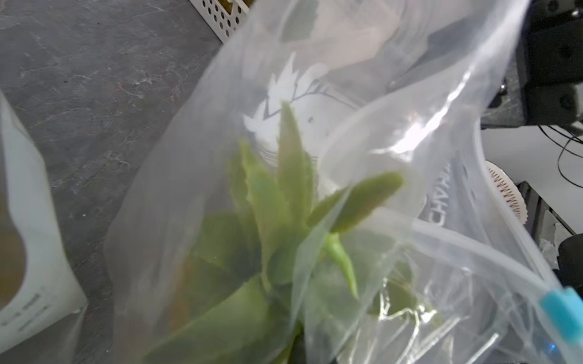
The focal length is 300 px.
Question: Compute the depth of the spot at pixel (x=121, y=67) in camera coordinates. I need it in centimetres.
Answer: 35.4 cm

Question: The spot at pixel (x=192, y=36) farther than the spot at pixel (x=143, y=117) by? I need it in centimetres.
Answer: 9.4 cm

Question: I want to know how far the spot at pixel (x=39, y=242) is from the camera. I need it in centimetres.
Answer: 10.5 cm

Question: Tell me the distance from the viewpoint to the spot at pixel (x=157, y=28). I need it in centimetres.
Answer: 40.8 cm

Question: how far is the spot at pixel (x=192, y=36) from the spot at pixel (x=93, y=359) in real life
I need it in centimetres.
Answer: 37.3 cm

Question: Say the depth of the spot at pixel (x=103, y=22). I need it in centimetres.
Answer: 37.8 cm

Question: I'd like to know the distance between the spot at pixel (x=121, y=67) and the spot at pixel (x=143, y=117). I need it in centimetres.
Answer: 7.1 cm

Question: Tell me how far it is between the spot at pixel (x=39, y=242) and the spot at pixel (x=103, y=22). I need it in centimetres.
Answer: 36.9 cm

